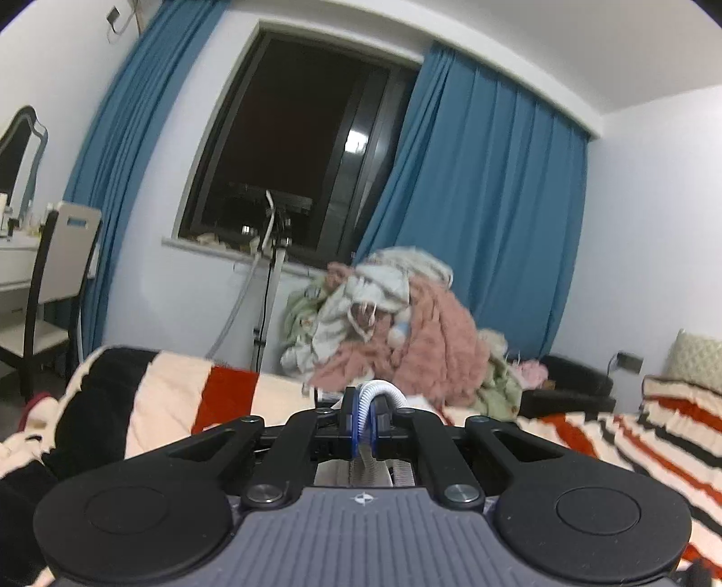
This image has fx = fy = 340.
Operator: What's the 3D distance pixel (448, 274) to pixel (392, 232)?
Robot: approximately 42 cm
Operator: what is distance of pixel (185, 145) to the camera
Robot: approximately 147 cm
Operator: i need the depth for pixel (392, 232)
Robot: approximately 172 cm
